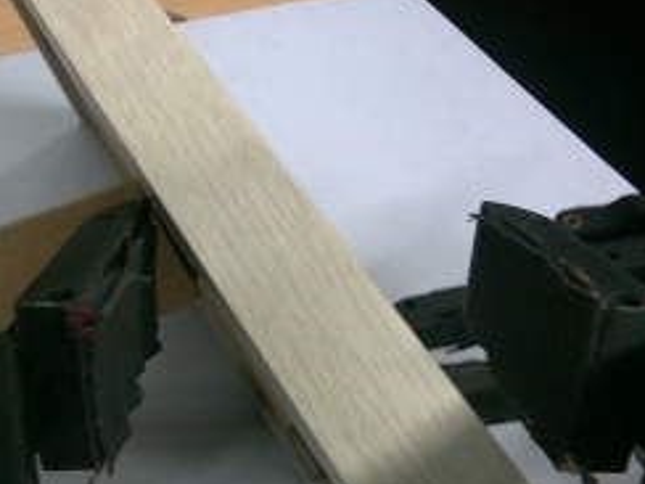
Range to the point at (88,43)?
11.6 centimeters

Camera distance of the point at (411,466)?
7.7 centimeters

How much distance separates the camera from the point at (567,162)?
47.5 centimeters

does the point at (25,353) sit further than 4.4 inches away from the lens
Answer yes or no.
No

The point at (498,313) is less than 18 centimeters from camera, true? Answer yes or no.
Yes

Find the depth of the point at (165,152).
9.2 centimeters

